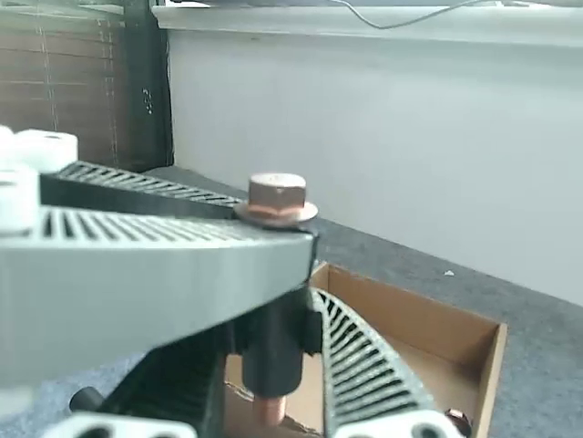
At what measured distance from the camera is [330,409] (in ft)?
0.261

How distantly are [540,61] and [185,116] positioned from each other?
51.9 centimetres

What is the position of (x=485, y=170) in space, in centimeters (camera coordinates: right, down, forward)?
(19.2, -5.1, 43.3)

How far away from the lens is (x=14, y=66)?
572mm

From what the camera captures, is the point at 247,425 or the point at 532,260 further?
the point at 532,260

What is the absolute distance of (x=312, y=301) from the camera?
0.383 ft

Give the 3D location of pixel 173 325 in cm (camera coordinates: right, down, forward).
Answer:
(-2.1, 1.7, 6.7)

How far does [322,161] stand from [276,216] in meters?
0.455

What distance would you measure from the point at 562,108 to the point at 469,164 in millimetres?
97

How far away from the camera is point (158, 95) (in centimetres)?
70.6

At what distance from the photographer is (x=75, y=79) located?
25.14 inches

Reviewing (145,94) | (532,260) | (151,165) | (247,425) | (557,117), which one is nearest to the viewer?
(247,425)

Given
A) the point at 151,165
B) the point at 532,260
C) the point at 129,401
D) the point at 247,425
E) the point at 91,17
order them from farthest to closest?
the point at 151,165 → the point at 91,17 → the point at 532,260 → the point at 247,425 → the point at 129,401

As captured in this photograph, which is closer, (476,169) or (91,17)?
(476,169)

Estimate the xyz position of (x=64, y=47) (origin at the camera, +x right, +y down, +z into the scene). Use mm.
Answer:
(-355, -255, 614)

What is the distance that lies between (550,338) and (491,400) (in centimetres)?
15.7

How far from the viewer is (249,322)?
4.41 inches

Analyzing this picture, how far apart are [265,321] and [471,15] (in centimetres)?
37.4

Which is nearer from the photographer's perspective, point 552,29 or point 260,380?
point 260,380

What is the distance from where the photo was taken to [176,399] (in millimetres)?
81

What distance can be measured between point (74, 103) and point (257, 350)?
67.2 centimetres

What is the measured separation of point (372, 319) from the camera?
0.351 m

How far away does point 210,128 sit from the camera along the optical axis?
66.1cm
